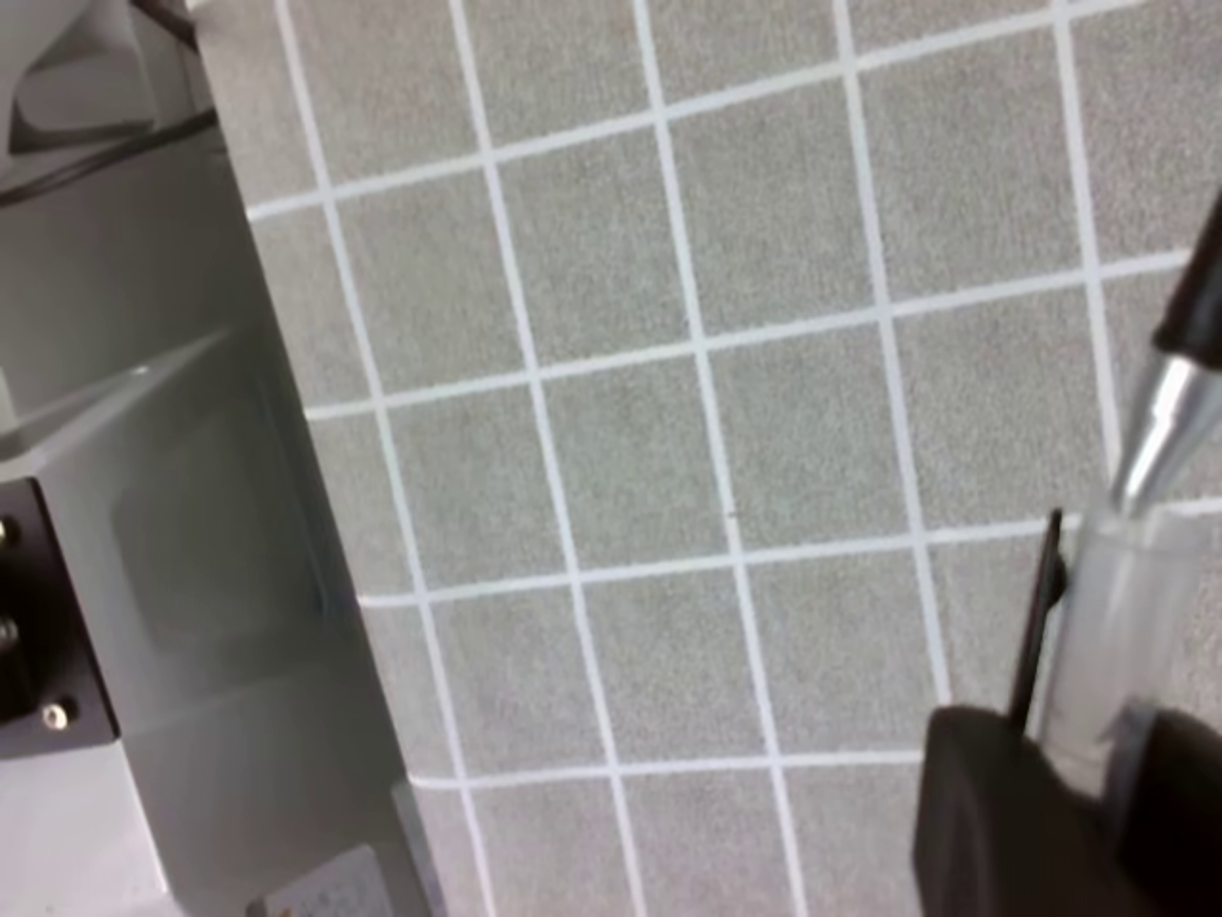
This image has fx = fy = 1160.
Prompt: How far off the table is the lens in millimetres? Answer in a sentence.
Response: The camera is 246 mm above the table.

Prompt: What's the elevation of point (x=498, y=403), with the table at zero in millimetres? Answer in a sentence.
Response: Measured up from the table, point (x=498, y=403) is at 0 mm.

